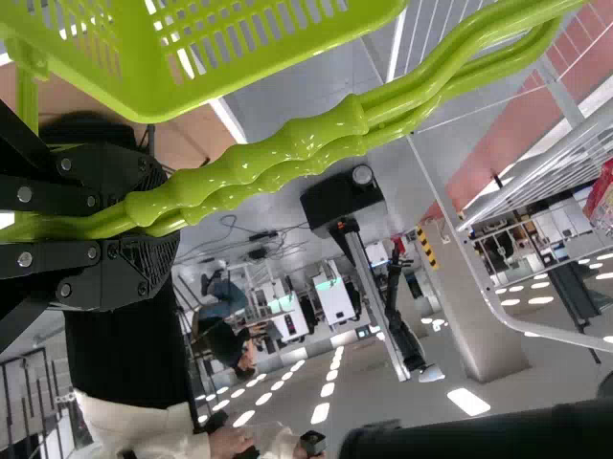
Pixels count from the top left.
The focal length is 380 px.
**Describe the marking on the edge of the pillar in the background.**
It has yellow and black diagonal stripes.

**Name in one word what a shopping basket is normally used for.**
Carrying

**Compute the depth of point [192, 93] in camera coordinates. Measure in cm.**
34.8 cm

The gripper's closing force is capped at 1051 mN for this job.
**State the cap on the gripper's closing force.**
The closing force is capped at 1051 mN.

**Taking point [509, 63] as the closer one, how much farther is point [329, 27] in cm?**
15.2 cm

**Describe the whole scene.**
The view is upside down and shows a large indoor space with rows of bright ceiling lights. A black gripper is closed on a shiny lime-green handle next to a slotted plastic basket. People, white equipment, a robotic arm on a stand and white wire racks can be seen in the background.

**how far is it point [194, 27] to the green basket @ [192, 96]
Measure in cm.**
6.1 cm

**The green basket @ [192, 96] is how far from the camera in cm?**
34.8 cm

